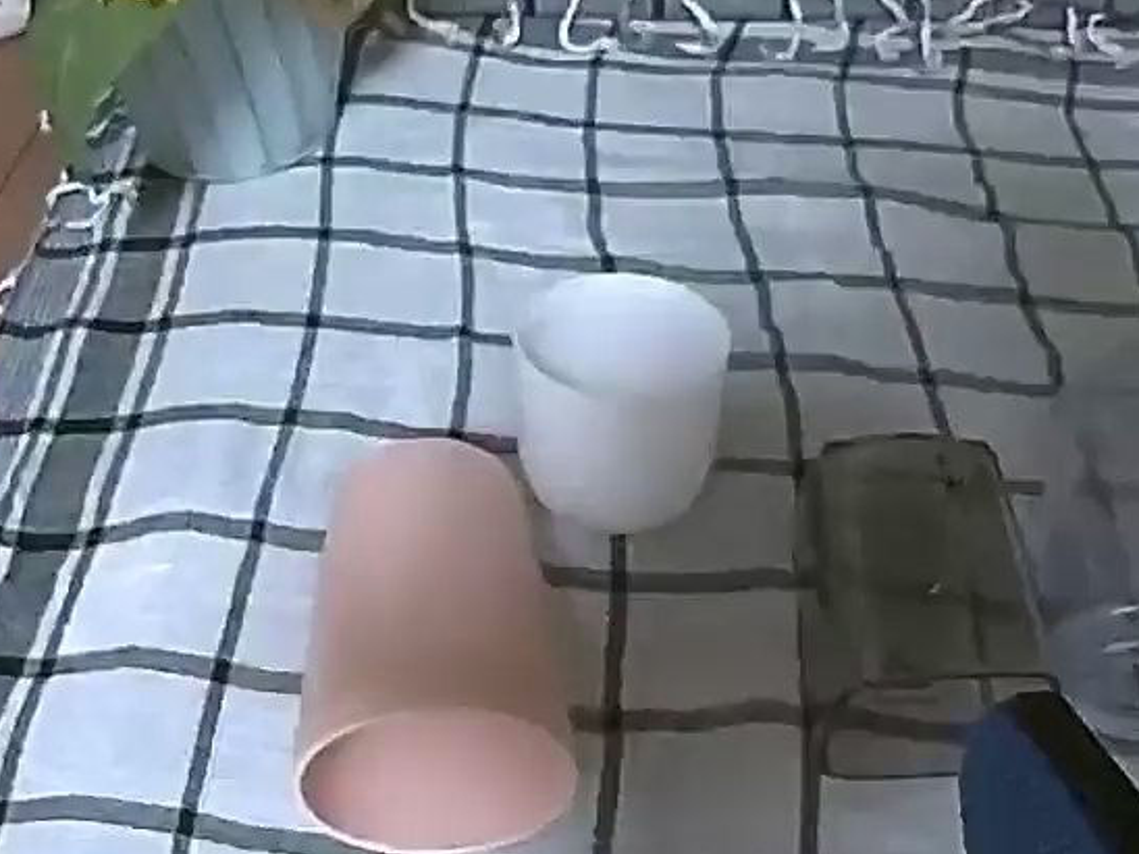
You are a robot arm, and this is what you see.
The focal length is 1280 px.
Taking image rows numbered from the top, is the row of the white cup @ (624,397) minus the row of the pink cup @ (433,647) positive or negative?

negative

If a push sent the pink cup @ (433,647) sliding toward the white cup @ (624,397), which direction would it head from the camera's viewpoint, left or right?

right

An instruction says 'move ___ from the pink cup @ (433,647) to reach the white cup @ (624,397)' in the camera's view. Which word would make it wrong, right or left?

left

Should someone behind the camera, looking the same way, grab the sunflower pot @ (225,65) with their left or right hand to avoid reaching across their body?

left

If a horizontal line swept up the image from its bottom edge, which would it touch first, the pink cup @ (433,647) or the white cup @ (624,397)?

the pink cup

